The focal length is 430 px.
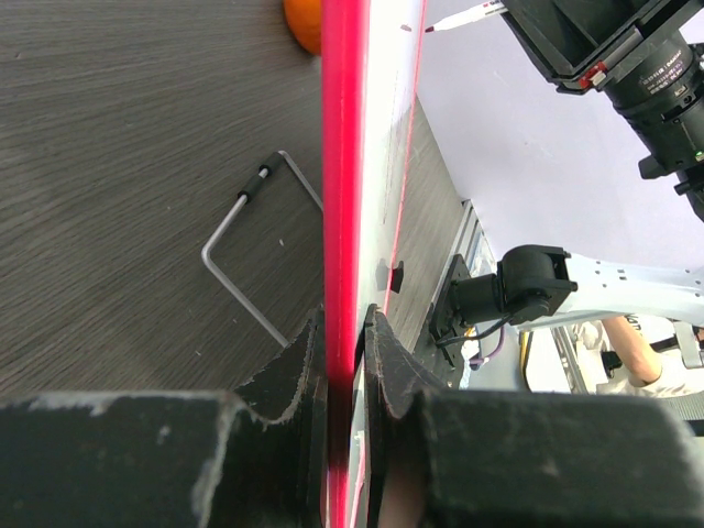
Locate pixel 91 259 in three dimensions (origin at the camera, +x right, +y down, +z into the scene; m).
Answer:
(-0.124, -0.004, 0.203)

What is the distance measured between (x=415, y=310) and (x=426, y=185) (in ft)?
0.777

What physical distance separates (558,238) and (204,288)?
2.541 feet

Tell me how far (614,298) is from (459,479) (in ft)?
1.852

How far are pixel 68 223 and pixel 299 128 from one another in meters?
0.236

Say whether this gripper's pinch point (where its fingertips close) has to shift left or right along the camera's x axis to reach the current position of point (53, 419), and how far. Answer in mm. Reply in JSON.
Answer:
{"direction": "left", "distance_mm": 19}

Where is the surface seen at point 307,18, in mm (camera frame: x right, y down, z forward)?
(-43, -233, 401)

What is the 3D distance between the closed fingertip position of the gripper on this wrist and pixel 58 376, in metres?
0.127

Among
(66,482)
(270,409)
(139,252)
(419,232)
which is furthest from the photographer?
(419,232)

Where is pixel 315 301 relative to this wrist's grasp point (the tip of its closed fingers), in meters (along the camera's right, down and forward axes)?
(-0.027, 0.010, 0.194)

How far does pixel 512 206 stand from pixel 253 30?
0.614m

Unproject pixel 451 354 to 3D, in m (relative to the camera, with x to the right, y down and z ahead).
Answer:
(0.124, 0.111, 0.542)

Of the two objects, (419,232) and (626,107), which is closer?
(626,107)

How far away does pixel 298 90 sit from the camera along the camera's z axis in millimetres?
407

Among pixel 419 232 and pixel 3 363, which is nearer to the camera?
pixel 3 363

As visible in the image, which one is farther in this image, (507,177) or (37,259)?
(507,177)

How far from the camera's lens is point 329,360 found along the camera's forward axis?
0.096 meters

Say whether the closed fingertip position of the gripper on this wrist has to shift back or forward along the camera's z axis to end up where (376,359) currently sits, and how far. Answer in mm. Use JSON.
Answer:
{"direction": "back", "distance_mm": 52}

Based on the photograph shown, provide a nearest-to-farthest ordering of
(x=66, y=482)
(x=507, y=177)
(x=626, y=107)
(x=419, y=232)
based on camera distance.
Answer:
1. (x=66, y=482)
2. (x=626, y=107)
3. (x=419, y=232)
4. (x=507, y=177)

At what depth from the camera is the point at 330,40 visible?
0.199 feet

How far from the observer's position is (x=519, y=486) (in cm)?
3.0

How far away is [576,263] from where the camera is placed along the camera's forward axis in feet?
1.711

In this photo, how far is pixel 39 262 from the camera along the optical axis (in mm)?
184

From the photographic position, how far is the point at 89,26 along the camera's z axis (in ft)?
0.768

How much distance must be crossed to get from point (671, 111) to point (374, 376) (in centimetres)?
36.7

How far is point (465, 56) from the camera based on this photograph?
71.5 centimetres

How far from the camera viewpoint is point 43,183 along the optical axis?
19.4 cm
